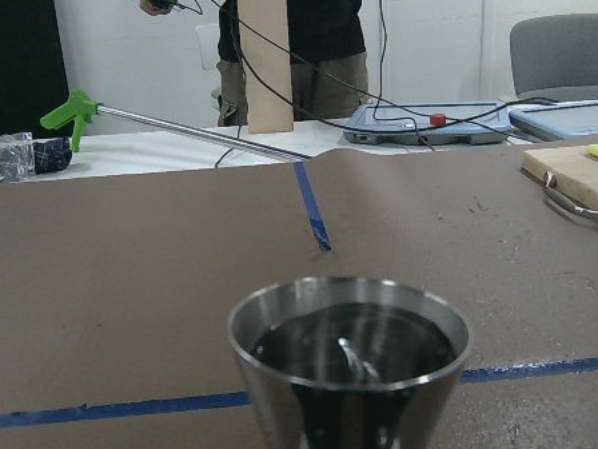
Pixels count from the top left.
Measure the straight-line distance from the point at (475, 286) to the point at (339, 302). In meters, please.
0.21 meters.
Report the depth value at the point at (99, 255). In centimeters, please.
46 centimeters.
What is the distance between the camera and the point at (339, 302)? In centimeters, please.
20 centimeters.
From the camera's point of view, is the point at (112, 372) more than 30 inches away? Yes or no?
No.
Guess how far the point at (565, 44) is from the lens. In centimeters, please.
213 centimeters.
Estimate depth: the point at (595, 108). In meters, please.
1.16 meters.
